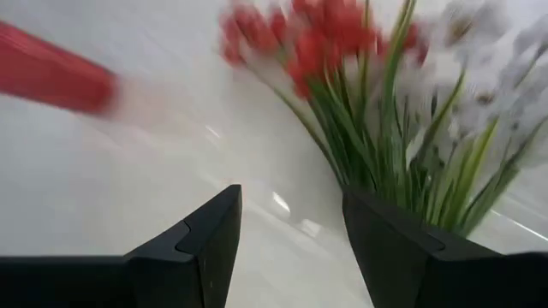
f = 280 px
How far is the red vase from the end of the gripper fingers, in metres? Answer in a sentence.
The red vase sits 0.229 m from the gripper's fingertips.
